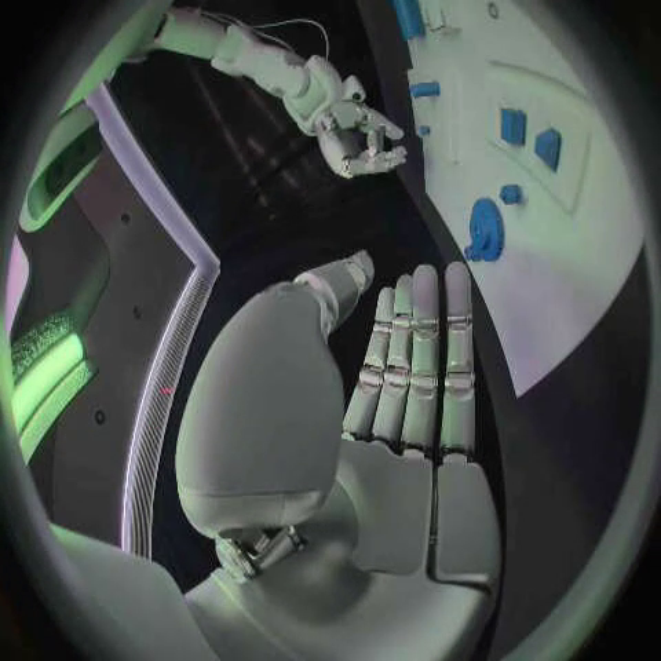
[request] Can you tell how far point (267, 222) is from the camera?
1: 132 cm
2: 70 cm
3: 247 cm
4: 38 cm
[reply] 1: 132 cm
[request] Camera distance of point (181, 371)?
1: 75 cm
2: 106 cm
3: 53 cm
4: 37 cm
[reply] 2: 106 cm
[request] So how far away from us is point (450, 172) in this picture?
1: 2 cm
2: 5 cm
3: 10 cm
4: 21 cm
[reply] 4: 21 cm
